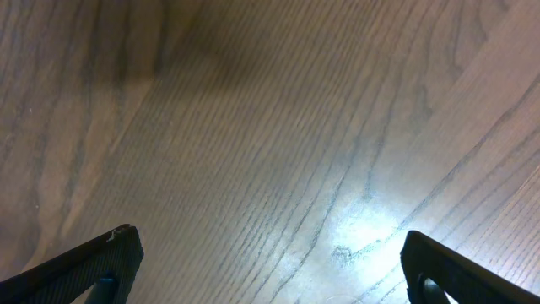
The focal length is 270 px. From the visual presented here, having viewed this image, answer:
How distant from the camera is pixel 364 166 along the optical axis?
0.665ft

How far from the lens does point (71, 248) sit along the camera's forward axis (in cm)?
20.1

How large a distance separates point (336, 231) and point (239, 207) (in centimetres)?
7.7

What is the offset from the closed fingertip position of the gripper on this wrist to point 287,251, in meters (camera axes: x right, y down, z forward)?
(0.015, 0.043, 0.117)

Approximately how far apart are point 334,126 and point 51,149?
19.8cm

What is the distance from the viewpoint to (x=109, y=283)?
8.3 centimetres

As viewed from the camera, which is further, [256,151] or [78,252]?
[256,151]

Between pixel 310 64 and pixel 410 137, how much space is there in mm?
91

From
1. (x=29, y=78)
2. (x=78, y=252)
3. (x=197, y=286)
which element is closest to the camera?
(x=78, y=252)

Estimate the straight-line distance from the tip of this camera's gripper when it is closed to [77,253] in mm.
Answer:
55

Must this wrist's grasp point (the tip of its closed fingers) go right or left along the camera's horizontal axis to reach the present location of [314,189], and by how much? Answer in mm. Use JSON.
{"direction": "right", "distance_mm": 35}

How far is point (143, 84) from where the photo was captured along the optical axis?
0.603 ft

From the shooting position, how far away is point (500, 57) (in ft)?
0.64

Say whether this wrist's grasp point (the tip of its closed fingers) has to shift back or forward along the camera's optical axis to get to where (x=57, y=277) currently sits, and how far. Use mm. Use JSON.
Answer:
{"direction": "back", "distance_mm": 34}

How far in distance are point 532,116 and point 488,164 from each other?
4.7cm

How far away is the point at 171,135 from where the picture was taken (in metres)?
0.19

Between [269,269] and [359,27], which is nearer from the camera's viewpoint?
[359,27]

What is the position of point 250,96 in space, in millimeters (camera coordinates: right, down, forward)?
(-12, -37, 189)

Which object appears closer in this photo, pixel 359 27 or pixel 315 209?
pixel 359 27

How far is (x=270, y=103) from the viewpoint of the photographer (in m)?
0.19

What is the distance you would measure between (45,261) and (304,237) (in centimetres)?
19.5

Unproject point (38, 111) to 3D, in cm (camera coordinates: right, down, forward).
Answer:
(-15.5, -2.7, 18.3)

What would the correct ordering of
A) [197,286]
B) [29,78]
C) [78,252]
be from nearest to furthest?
[78,252] < [29,78] < [197,286]

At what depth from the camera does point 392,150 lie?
0.20 metres

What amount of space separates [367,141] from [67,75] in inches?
8.30

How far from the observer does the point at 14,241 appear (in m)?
0.20

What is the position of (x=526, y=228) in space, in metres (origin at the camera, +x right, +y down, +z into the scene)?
(0.208, 0.062, 0.219)
